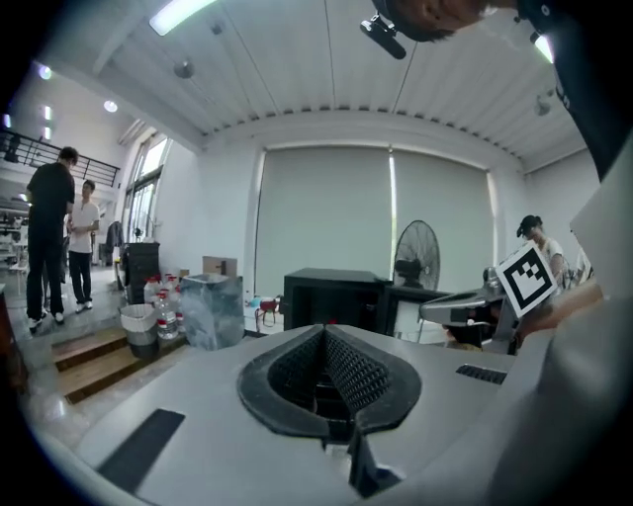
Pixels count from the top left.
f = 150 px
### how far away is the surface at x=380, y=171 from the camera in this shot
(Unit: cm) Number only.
171.6

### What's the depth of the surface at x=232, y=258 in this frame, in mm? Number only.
1689

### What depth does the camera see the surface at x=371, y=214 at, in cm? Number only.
172.9

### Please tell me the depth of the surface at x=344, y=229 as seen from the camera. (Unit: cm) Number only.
176.7

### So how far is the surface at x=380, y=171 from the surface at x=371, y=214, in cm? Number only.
60.7

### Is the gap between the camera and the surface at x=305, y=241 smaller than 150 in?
yep

